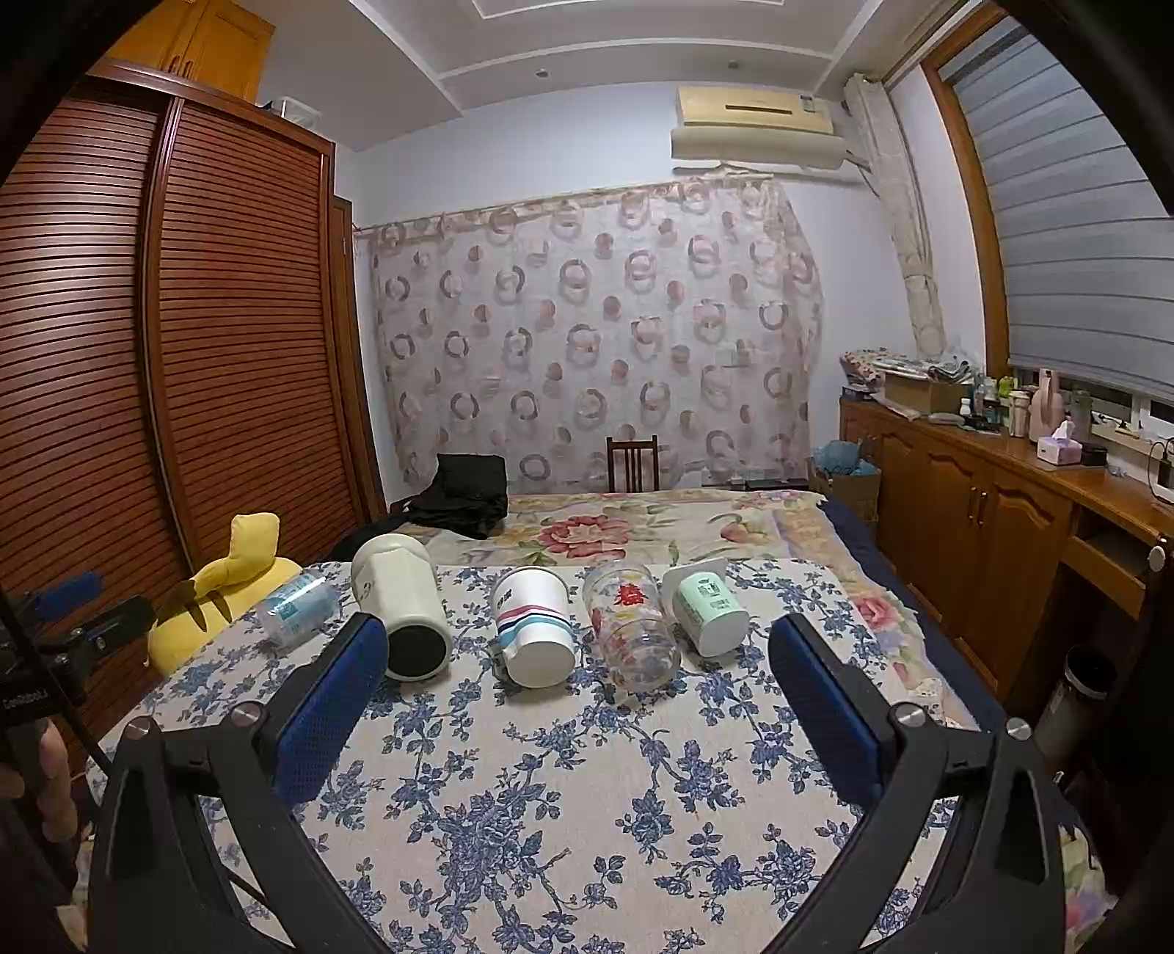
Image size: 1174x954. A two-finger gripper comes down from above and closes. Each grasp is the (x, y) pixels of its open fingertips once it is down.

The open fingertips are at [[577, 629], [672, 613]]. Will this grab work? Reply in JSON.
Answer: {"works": true}

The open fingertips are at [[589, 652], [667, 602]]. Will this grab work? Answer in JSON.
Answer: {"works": false, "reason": "blocked"}

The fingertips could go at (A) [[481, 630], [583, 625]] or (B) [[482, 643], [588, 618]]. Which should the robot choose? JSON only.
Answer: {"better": "A", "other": "blocked"}

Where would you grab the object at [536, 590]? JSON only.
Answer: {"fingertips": [[483, 630], [582, 621]]}

